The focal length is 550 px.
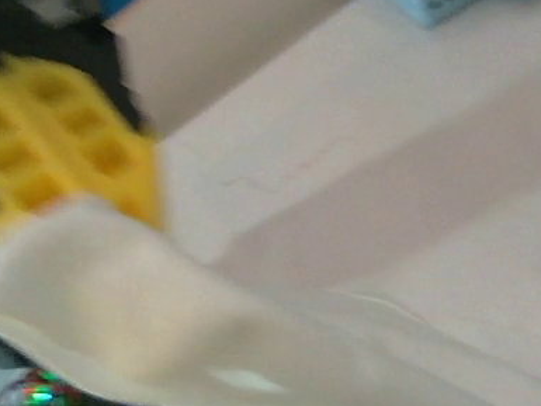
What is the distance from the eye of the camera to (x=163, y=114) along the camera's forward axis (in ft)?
2.449

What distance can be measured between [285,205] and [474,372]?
0.237 metres

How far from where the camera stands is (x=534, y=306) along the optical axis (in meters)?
0.340

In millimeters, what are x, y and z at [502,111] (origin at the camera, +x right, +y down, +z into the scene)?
(189, -74, 451)

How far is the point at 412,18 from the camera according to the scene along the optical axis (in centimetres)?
58.9

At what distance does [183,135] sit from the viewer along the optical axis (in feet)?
2.215

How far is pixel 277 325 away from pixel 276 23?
0.665m

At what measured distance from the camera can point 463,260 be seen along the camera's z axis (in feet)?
1.268

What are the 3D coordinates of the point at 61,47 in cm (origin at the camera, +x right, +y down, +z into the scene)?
(-5.6, -4.2, 15.2)

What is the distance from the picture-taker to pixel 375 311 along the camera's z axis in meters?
0.396

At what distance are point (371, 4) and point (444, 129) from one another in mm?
239

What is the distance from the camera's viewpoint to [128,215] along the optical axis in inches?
5.04

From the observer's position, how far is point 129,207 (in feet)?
0.440

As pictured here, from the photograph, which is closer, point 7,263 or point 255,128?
point 7,263

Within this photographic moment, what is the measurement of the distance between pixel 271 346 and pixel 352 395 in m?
0.026

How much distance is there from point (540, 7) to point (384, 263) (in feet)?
0.932

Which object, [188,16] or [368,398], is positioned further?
[188,16]

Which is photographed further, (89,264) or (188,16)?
(188,16)

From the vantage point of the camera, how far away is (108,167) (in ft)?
0.472

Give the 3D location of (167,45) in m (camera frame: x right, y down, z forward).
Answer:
(-0.126, -0.193, 0.698)

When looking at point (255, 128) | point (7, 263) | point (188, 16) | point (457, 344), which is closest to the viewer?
point (7, 263)

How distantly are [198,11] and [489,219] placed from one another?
1.485 ft

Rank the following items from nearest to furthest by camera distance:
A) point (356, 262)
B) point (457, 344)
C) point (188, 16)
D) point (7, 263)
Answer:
point (7, 263) < point (457, 344) < point (356, 262) < point (188, 16)
